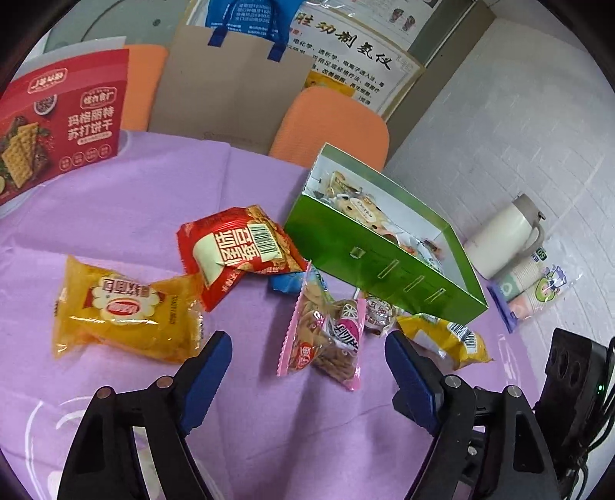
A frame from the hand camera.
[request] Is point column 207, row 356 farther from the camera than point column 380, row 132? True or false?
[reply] false
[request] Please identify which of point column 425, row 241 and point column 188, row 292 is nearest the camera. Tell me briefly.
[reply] Point column 188, row 292 sits closer.
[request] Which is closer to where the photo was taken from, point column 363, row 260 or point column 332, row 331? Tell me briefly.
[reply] I'd say point column 332, row 331.
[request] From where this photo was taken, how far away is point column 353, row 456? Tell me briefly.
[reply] Somewhere near 137 millimeters.
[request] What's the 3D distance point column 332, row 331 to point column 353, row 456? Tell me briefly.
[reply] Looks like 104 millimeters.
